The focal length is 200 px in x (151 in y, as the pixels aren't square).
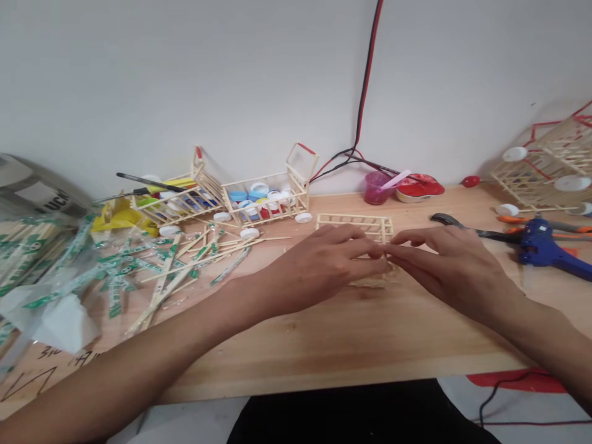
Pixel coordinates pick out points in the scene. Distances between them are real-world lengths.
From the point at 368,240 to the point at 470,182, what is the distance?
41.5 centimetres

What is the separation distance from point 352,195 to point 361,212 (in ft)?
0.192

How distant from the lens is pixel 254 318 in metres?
0.166

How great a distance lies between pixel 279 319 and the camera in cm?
25.8

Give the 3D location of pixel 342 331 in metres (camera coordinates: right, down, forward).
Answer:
(0.058, 0.180, 0.240)

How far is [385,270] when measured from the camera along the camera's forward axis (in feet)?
0.639

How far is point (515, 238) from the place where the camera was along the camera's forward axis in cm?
30.6

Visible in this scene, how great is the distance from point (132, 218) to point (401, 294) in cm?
47.3

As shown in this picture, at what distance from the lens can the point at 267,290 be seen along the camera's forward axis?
0.549 feet

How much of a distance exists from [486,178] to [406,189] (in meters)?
0.174

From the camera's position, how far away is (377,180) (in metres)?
0.396

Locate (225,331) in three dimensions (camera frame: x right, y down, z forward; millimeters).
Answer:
(-57, 119, 164)

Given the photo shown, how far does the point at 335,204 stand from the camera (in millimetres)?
421

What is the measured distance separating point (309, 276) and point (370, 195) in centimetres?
30.9

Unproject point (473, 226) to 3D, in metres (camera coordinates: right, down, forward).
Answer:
(0.331, 0.011, 0.347)

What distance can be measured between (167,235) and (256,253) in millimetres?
178

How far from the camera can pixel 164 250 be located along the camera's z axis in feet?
1.148

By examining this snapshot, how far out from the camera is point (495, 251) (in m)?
0.302
